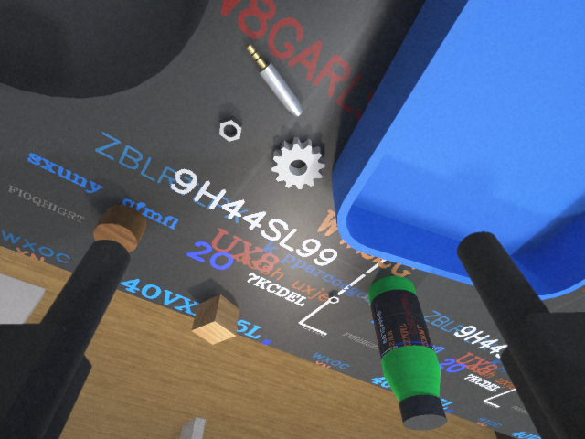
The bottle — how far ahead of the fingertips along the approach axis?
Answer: 0.056 m
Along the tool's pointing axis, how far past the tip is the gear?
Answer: 0.117 m
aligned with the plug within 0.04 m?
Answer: yes
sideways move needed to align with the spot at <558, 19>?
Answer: right by 0.138 m
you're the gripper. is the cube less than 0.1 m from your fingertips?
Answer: no
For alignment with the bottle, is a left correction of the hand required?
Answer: no
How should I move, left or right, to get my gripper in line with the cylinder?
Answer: left
